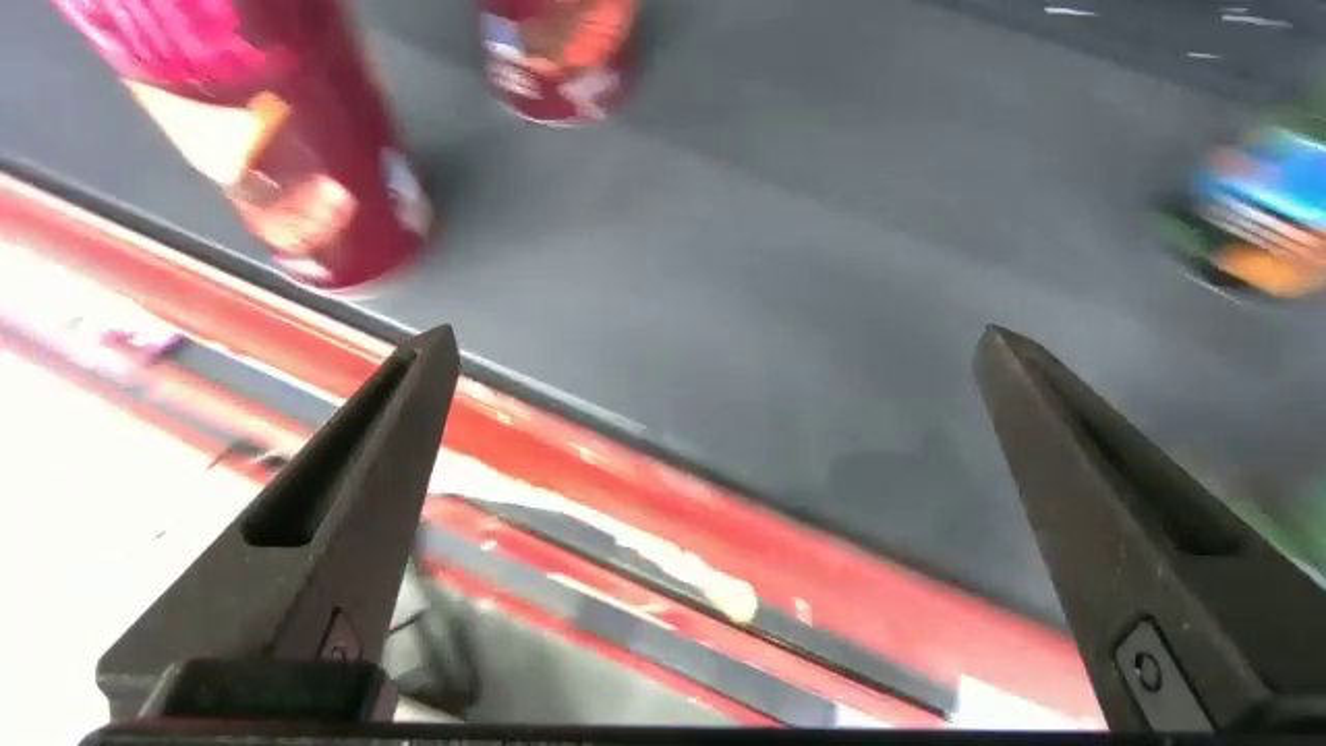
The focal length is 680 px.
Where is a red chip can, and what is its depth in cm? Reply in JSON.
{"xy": [560, 48], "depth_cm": 28.2}
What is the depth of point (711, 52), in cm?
33.7
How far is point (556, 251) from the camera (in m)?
0.280
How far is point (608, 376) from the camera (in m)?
0.255
